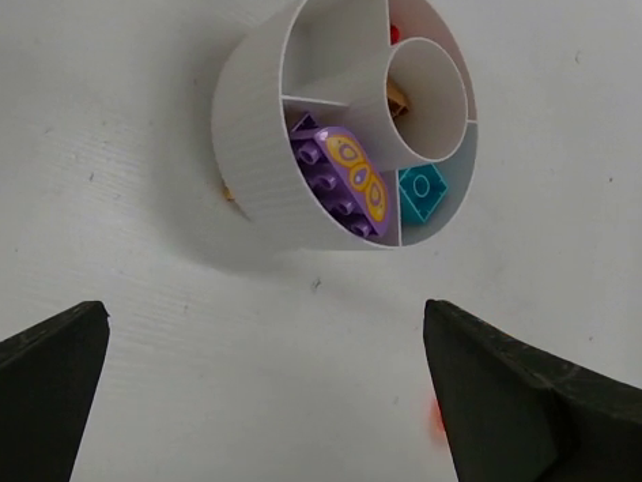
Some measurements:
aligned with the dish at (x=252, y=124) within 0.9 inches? nope
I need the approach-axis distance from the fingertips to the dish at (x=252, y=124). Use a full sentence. The forward offset of the dish at (x=252, y=124) from the gripper's fingertips along the approach axis is 13 centimetres.
